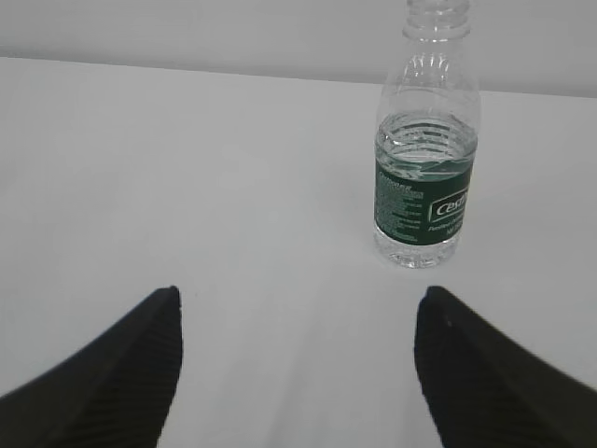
Q1. i need the depth for the point at x=100, y=133
Give it in cm.
A1. 48.5 centimeters

Q2. From where this photo was taken, how far away is the point at x=478, y=422? Give it in cm.
A2. 8.6 centimeters

Q3. The point at x=510, y=86 closer than 30 centimeters to the lens?
A3. nope

